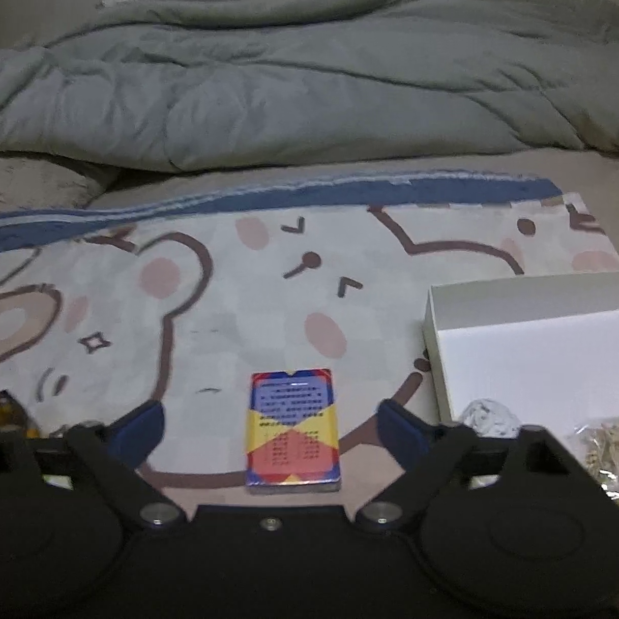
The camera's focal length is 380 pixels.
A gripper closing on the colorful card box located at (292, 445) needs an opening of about 60 millimeters.
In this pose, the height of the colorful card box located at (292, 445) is 28 millimeters.
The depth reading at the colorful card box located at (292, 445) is 234 millimeters.
